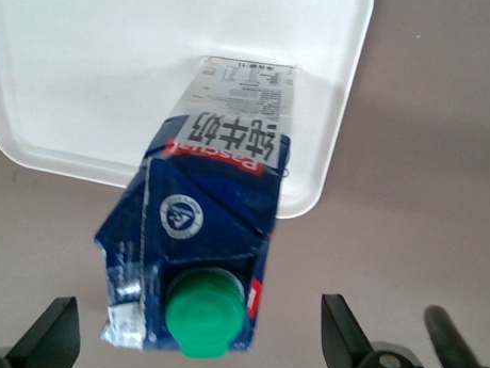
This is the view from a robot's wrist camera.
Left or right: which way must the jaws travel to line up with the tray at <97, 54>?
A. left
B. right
A. left
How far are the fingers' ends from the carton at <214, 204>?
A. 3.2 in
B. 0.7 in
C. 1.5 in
C. 1.5 in
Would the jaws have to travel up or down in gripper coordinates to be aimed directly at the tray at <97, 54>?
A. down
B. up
B. up
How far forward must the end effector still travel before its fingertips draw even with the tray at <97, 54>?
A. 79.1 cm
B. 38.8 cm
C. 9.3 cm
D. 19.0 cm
D. 19.0 cm
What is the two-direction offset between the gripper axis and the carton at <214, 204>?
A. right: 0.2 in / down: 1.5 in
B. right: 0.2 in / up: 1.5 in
B. right: 0.2 in / up: 1.5 in
